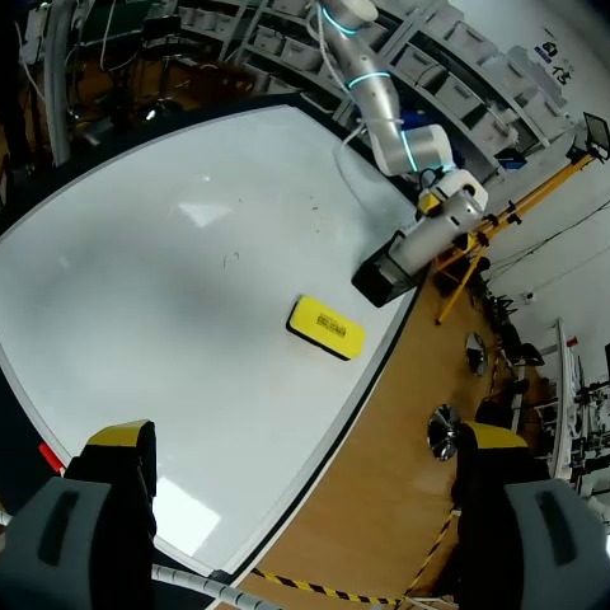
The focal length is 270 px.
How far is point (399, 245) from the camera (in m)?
0.375
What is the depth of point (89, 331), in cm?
24.6
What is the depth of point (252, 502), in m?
0.256
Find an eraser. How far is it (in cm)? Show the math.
Pixel: (325, 325)
Opposite edges: (292, 309), (363, 349)
Apparent size = √((363 - 292)² + (349 - 309)²) = 81 px
Actual size ≈ 11.7 cm
Depth = focal length × actual size / apparent size = 270 × 11.7 / 81 = 39.0 cm
